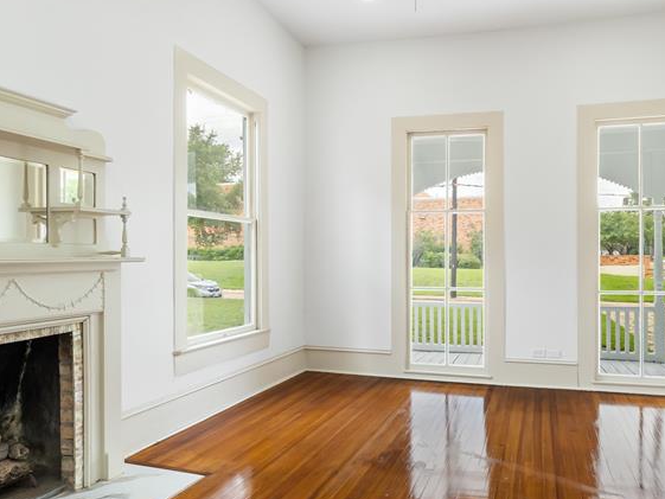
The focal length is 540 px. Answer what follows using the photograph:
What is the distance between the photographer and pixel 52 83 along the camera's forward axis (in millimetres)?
2802

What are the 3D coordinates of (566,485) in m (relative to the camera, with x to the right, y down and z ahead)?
(1.19, 1.20, 2.67)

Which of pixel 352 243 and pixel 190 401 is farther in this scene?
pixel 352 243

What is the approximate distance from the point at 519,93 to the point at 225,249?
296 centimetres

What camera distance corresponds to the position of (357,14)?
4766mm

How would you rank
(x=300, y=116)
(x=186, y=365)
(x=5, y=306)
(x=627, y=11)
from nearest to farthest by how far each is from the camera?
1. (x=5, y=306)
2. (x=186, y=365)
3. (x=627, y=11)
4. (x=300, y=116)

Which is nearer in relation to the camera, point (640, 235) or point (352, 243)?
point (640, 235)

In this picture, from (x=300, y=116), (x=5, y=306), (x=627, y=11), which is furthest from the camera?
(x=300, y=116)

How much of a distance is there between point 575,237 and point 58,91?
399 cm

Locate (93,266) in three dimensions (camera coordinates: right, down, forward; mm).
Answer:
(-1194, 86, 2855)

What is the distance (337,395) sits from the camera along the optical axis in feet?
15.0

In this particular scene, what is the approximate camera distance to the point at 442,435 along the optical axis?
349 centimetres

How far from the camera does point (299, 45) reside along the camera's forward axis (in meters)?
5.47

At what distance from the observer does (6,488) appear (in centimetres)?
269

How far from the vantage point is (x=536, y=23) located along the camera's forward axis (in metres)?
4.77

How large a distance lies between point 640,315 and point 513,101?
222cm

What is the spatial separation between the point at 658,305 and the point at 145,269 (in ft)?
13.6

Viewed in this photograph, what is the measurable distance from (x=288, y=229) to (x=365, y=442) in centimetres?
239

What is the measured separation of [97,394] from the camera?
288 cm

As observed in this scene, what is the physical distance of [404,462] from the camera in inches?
120

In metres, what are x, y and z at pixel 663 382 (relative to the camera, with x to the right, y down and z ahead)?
(2.84, 1.14, 4.43)

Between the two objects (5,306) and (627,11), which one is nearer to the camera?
(5,306)

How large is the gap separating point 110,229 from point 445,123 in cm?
319
